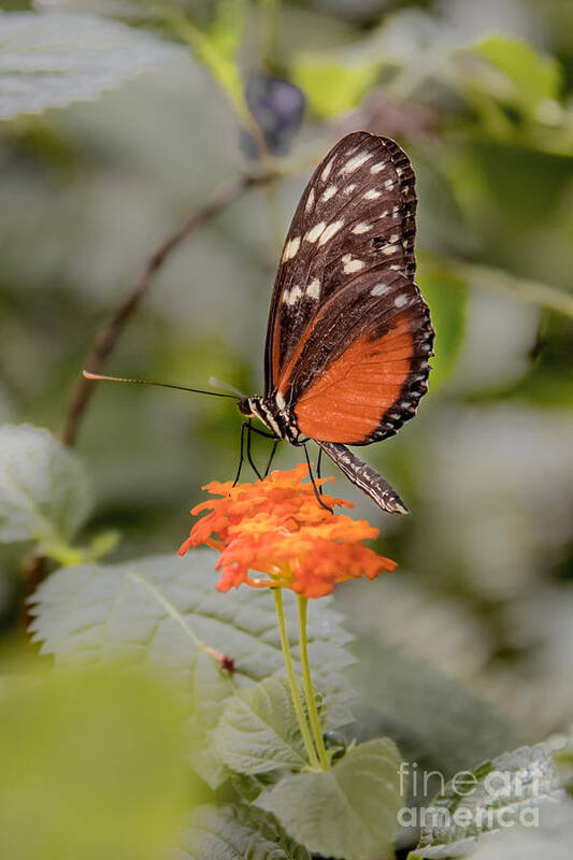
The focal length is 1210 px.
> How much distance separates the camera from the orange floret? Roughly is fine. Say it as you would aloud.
Seventeen centimetres.
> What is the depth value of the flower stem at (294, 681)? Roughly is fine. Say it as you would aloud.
Seventeen centimetres.
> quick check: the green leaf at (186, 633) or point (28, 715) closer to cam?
Point (28, 715).
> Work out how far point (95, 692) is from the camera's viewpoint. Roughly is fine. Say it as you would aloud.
Twelve centimetres.
